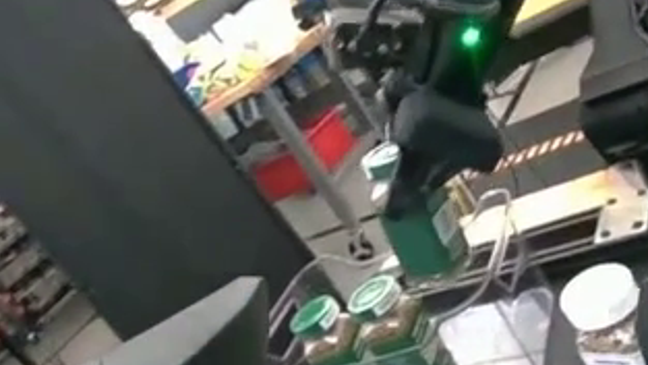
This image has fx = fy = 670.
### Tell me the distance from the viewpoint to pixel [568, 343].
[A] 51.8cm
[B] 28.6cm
[A]

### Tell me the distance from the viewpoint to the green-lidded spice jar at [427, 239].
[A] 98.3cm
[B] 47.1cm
[B]

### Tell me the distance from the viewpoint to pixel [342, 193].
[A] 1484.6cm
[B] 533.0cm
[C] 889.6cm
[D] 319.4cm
[D]

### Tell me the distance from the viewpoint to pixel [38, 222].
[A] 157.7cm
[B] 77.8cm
[A]

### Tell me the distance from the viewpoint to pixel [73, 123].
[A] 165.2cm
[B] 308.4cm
[A]

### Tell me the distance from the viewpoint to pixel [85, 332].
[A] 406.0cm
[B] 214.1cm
[A]

